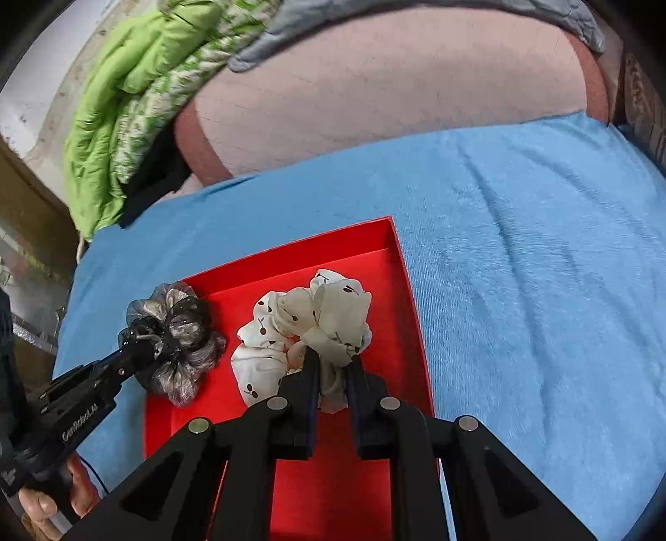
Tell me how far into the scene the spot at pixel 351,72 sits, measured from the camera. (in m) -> 0.239
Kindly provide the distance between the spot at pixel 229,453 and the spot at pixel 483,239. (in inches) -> 8.3
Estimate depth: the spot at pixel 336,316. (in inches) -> 4.4
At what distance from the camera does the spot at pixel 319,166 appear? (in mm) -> 312
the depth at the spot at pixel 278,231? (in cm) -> 26.2
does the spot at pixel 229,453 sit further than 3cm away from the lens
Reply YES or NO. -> YES
